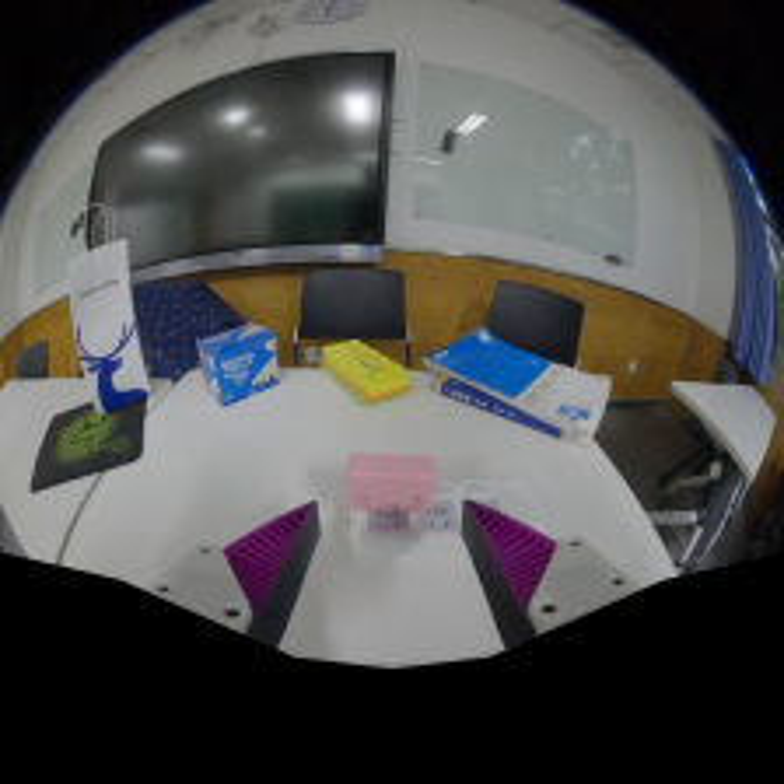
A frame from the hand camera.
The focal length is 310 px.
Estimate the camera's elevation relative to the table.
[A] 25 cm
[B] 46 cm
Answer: A
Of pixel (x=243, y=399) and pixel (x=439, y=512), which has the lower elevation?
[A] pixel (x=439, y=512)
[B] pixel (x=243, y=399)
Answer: B
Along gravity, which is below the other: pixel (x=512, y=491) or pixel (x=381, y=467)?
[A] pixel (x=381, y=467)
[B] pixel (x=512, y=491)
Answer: B
